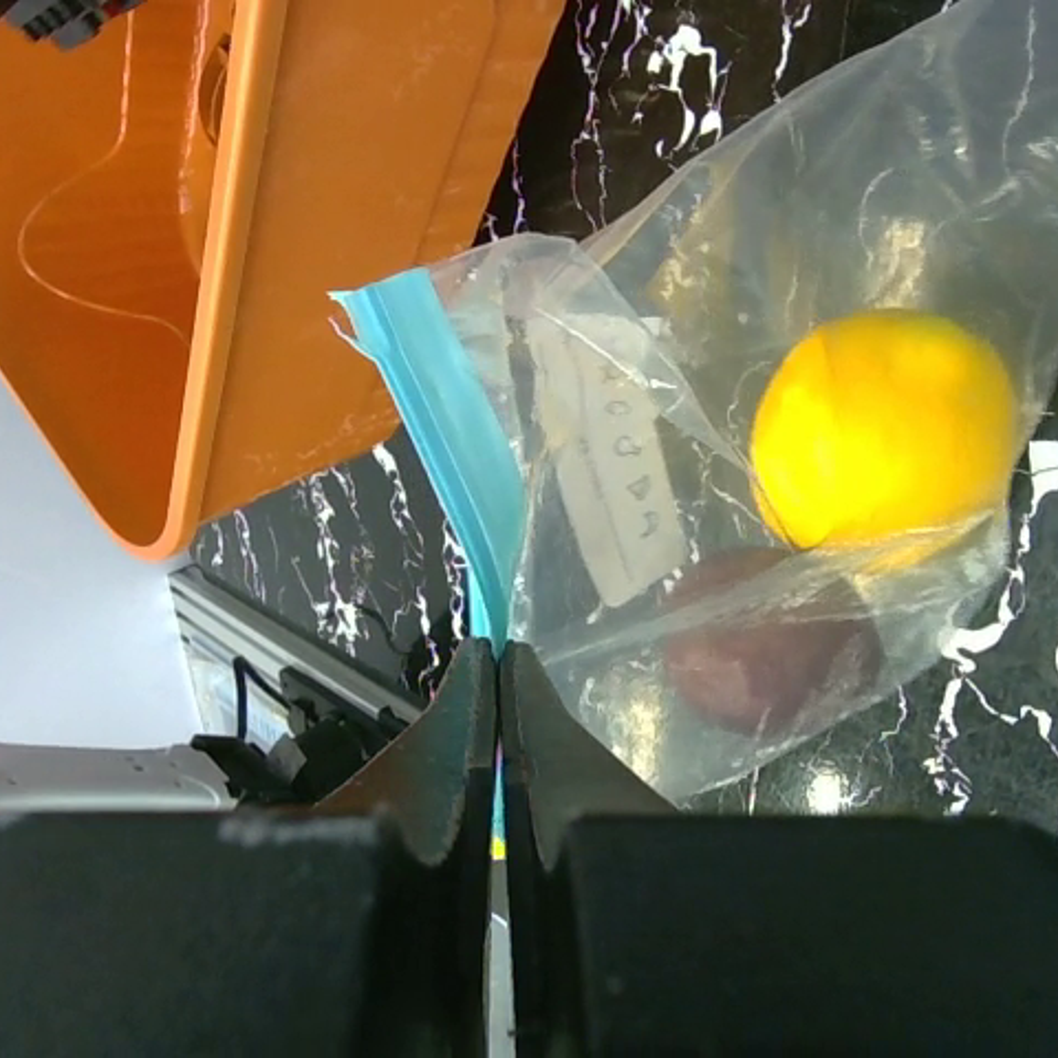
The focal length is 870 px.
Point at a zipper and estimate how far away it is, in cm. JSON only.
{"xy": [450, 441], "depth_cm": 13.8}
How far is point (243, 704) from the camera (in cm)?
81.1
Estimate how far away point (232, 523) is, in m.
0.733
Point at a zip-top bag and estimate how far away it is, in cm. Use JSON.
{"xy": [898, 179], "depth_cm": 26.4}
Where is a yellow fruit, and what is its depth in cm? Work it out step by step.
Location: (880, 426)
Endpoints: (750, 443), (1015, 443)
Apparent span = 1015 − 750 = 265 px
Actual span ≈ 7.0 cm
Depth = focal length × actual span / apparent span = 870 × 7.0 / 265 = 23.0 cm
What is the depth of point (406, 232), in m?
0.353
